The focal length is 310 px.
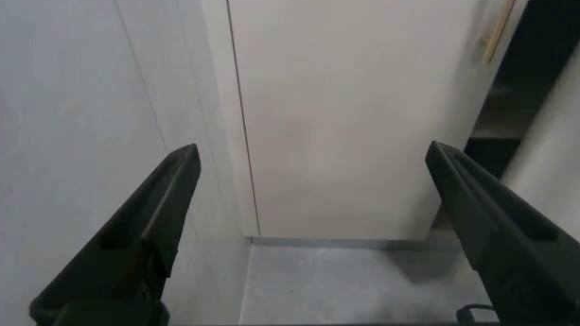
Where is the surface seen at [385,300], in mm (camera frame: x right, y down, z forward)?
(226, 327, 718)

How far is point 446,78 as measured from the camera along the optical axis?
1.419 ft

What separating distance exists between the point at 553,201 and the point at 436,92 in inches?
14.47

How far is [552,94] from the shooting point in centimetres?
45.5

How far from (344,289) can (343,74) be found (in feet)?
1.741

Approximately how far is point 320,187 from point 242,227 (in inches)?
7.81

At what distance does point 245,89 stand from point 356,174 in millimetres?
242

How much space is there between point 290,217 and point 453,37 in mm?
414

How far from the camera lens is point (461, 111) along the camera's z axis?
46.6 centimetres

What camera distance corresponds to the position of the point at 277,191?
0.575m

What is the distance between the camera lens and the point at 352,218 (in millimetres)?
622

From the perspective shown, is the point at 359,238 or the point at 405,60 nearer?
the point at 405,60

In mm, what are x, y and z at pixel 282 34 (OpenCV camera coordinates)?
(-10, -165, 396)

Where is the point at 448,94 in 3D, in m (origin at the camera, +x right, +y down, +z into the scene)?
(0.233, -0.100, 0.448)

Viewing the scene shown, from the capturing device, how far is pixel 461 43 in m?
0.401

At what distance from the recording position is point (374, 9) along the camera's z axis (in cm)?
37.6

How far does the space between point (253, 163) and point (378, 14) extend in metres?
0.298

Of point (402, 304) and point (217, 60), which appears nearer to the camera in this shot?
point (217, 60)

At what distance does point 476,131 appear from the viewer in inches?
19.44

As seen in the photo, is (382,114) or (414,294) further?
(414,294)

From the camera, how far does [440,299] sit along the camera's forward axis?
712mm
